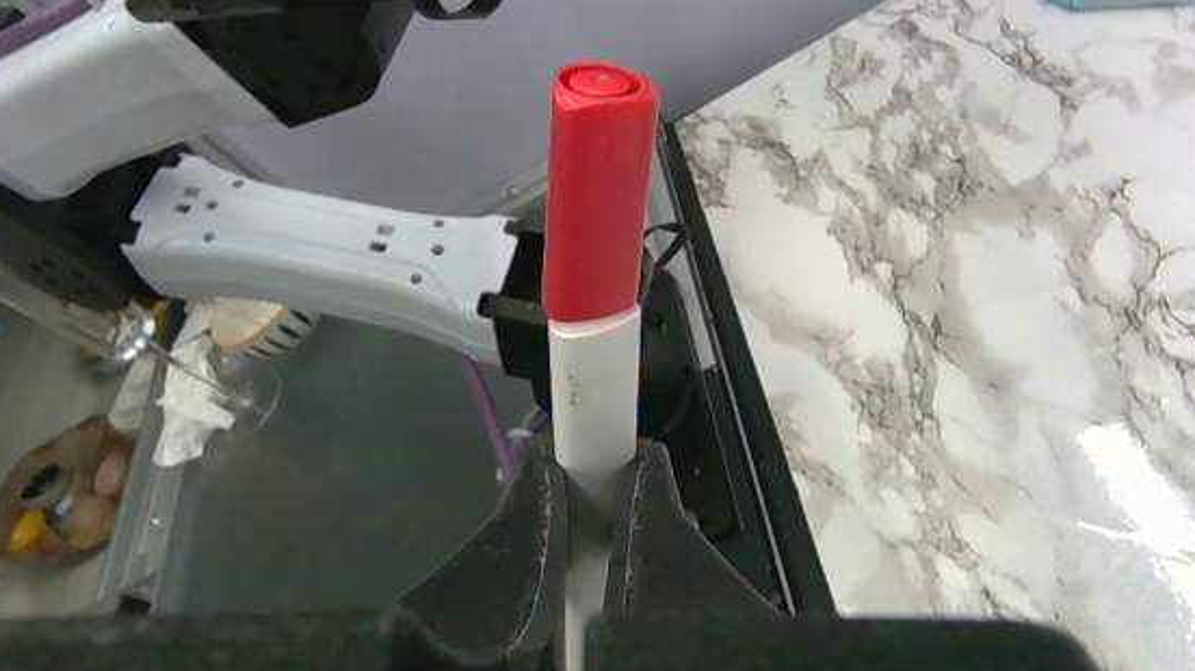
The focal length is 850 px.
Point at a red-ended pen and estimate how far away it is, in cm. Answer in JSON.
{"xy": [602, 104], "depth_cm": 9.2}
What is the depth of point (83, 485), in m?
2.14
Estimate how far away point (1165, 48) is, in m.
0.47
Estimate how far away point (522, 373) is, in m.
0.43
